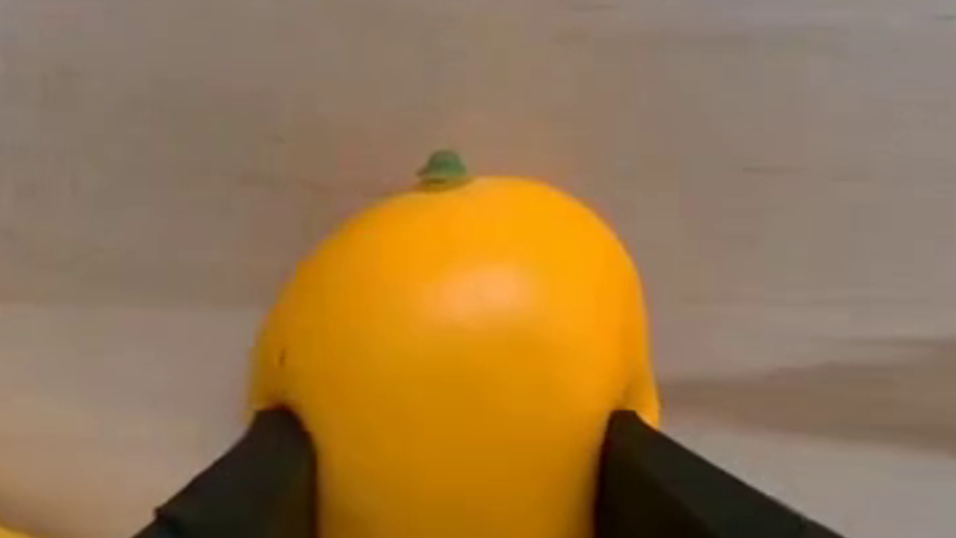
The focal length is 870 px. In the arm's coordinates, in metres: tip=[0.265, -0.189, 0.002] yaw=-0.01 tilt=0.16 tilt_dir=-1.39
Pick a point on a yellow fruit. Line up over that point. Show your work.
Yellow fruit: pixel (454, 331)
Going straight down, the gripper lands at: (466, 450)
Error right in the picture ~ -0.003 m
Error up in the picture ~ 0.023 m
Picture right, in the arm's axes = (cos(yaw), sin(yaw)) = (cos(-0.01), sin(-0.01)) = (1.000, -0.010)
Picture up, in the arm's axes = (-sin(yaw), cos(yaw)) = (0.010, 1.000)
Move = error right * picture right + error up * picture up = -0.003 * (1.000, -0.010) + 0.023 * (0.010, 1.000) = (-0.003, 0.023) m
Goal = tip + move = (0.265, -0.189) + (-0.003, 0.023) = (0.262, -0.166) m
Distance to move = sqrt((-0.003)**2 + 0.023**2) = 0.023 m
Already lined up (within 0.02 m)? 0.023 >= 0.02, so no
